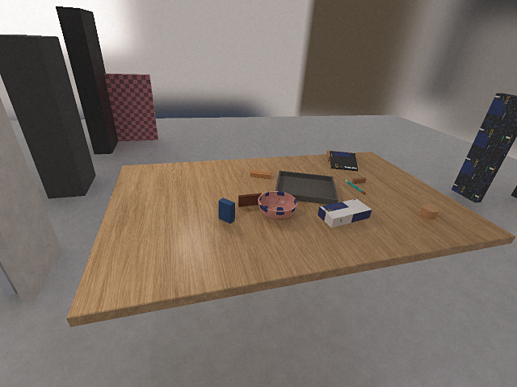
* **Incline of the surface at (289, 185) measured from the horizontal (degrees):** 0
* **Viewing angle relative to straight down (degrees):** 60
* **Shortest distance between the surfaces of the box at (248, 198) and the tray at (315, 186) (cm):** 6.0
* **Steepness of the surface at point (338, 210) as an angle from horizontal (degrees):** 0
